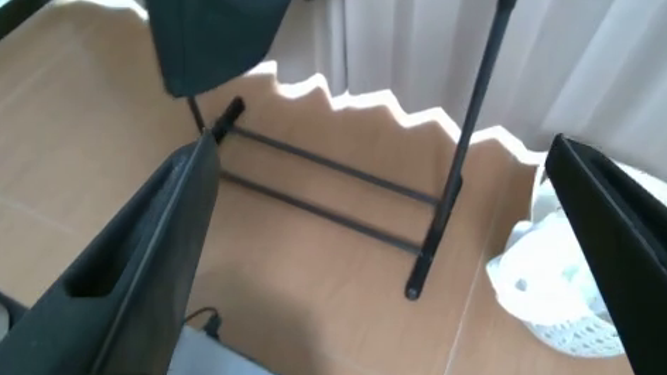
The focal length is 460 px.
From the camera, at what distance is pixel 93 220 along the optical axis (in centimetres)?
136.6

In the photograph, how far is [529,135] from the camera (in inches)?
53.79

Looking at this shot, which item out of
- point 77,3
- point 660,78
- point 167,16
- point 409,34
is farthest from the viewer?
point 77,3

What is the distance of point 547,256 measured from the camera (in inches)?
34.78

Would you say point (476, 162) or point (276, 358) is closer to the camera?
point (276, 358)

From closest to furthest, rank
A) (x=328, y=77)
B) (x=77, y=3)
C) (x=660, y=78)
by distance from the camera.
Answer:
(x=660, y=78) → (x=328, y=77) → (x=77, y=3)

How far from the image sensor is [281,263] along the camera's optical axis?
50.48 inches

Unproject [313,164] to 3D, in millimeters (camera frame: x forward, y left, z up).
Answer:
(1440, 63, 72)

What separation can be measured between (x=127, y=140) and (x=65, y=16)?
75.6 centimetres

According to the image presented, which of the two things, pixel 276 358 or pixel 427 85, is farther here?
pixel 427 85

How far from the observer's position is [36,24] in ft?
6.04

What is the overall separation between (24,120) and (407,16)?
1.32 m

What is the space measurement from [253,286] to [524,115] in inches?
36.14

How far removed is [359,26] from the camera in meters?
1.28

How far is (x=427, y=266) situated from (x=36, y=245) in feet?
3.61

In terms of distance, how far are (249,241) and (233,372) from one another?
464 millimetres

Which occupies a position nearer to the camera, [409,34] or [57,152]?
[409,34]

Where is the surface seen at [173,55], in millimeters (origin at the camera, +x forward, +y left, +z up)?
(821, 286, 235)

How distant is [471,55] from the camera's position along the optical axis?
1224mm

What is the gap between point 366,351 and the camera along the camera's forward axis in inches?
45.31

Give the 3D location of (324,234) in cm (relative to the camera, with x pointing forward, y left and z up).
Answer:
(132.1, 2.5, -13.2)

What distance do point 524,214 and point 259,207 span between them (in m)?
0.78

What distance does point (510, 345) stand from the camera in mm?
1139
